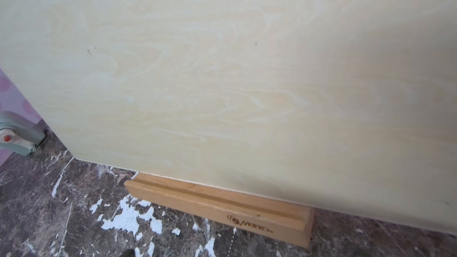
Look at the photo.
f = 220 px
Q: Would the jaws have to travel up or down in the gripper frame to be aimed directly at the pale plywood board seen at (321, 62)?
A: up
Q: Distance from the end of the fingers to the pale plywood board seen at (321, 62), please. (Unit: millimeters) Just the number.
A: 80
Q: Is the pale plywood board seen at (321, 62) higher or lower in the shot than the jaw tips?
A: higher
